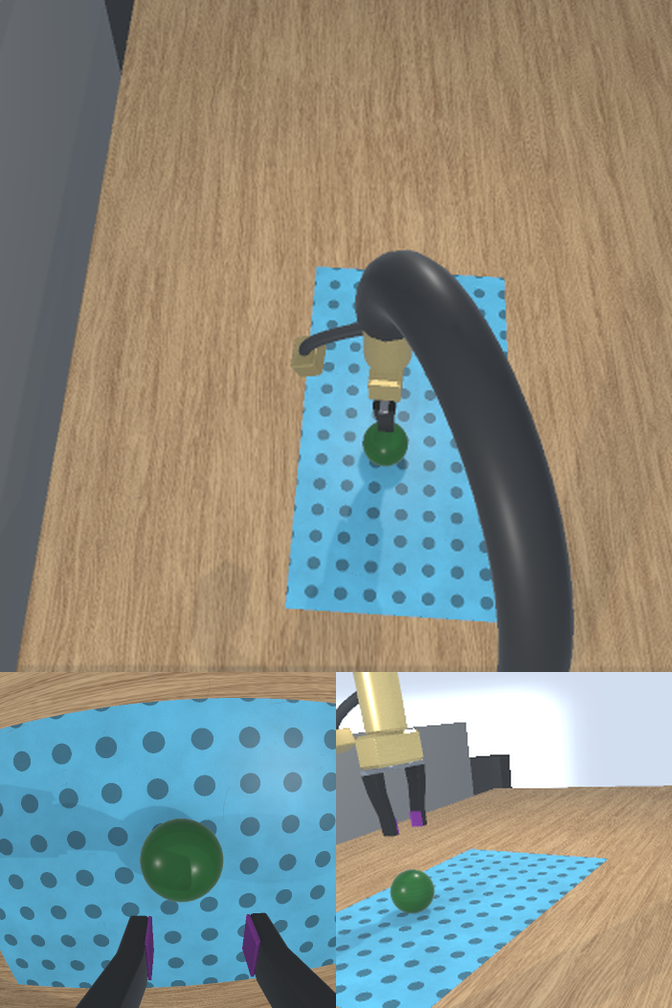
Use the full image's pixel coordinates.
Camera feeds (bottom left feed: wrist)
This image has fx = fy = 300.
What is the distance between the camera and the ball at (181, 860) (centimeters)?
17.4
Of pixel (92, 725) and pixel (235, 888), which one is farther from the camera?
pixel (235, 888)
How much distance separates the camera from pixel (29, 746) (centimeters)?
20.0
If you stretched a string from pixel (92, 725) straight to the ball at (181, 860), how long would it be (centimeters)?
11.3
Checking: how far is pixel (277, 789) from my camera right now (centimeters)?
21.1
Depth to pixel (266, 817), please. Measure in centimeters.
22.0
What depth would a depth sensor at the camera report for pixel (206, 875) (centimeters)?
17.8
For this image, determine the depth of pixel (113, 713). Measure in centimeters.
19.3
